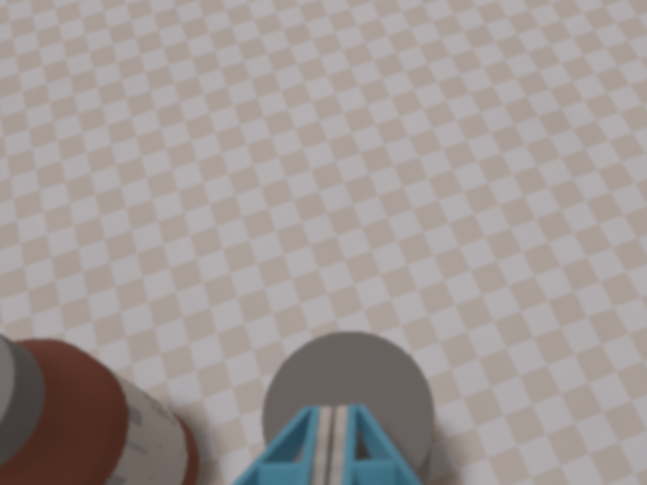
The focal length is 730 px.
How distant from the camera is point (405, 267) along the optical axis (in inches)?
10.68

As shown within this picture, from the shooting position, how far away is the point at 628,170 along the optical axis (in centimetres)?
27.7

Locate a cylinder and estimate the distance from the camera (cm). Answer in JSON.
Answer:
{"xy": [358, 381], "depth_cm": 16.5}

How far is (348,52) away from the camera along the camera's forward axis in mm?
316

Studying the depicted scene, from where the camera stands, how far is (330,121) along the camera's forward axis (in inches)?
11.89

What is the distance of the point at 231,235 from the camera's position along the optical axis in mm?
285

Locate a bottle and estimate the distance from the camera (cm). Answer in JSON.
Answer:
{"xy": [28, 432], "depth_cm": 15.7}

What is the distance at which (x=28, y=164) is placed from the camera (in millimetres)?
309
